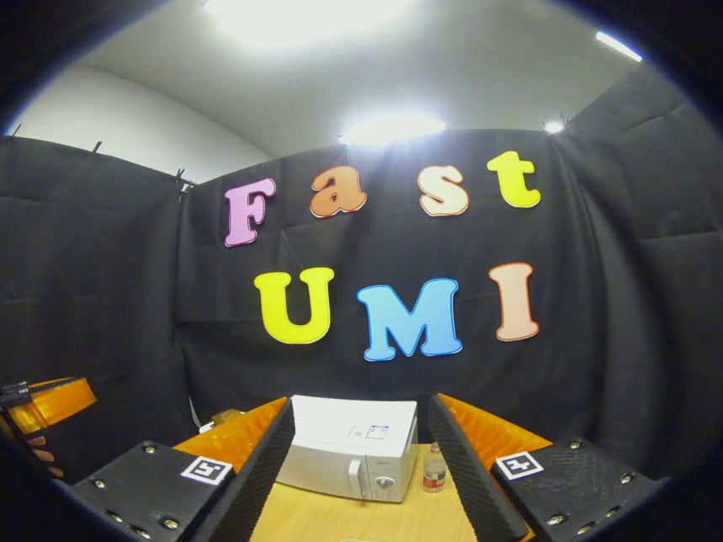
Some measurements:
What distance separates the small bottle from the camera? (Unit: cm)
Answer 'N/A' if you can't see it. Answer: ~44.5 centimetres
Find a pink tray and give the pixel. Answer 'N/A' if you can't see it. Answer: N/A
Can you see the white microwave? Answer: yes
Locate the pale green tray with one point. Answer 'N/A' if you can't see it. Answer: N/A
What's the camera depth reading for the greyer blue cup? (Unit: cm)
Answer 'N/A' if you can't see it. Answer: N/A
